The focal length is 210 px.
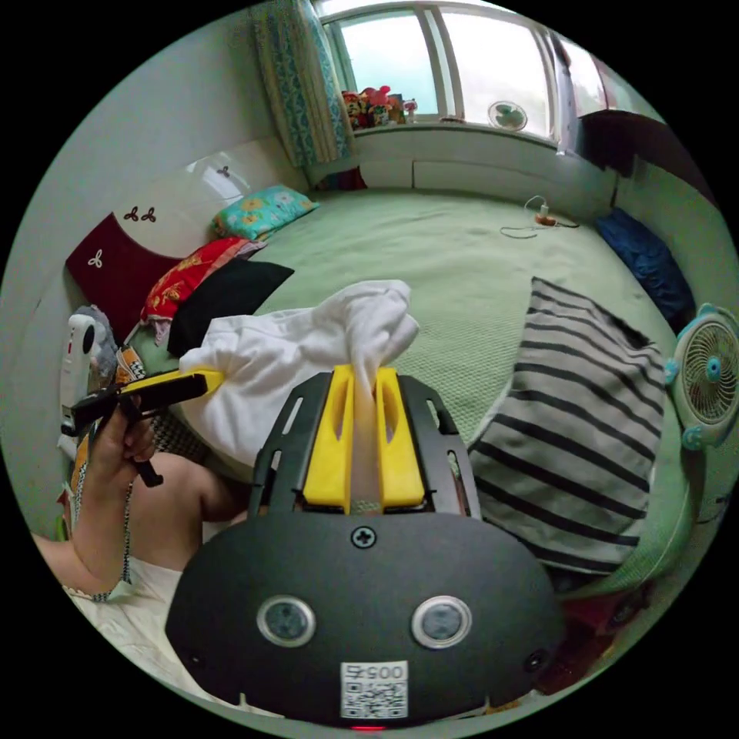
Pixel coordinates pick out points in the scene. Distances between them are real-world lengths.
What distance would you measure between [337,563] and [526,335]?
0.307 m

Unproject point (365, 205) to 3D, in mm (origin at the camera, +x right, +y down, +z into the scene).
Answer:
(-18, -919, 965)

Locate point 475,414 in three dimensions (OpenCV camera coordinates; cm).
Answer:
(15.5, 5.9, 28.7)

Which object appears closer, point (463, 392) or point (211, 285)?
point (463, 392)

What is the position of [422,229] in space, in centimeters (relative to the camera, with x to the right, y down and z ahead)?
(19.8, -53.1, 67.8)

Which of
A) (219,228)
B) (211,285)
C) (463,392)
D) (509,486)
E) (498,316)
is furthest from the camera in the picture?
(219,228)

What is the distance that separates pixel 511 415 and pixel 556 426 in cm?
5.0

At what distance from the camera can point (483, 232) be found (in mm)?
628

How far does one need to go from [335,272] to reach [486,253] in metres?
0.453

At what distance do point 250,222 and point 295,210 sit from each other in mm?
291

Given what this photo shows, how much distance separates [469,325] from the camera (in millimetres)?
376

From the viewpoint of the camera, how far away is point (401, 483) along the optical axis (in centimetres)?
6.4

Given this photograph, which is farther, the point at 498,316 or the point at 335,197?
the point at 335,197

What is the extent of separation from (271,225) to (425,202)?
2.724ft

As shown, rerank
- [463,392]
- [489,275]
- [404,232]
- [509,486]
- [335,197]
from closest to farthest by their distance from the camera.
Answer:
1. [509,486]
2. [463,392]
3. [489,275]
4. [404,232]
5. [335,197]

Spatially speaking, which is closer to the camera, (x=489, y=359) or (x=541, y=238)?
(x=489, y=359)

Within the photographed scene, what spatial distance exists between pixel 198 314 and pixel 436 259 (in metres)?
0.705

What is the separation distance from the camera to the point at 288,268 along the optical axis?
24.00 inches

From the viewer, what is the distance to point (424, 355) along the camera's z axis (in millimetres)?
360

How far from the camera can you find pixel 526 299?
39.0cm

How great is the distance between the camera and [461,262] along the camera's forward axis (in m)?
0.505

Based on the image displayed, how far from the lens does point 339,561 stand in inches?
1.55

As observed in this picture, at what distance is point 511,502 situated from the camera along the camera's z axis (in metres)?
0.164
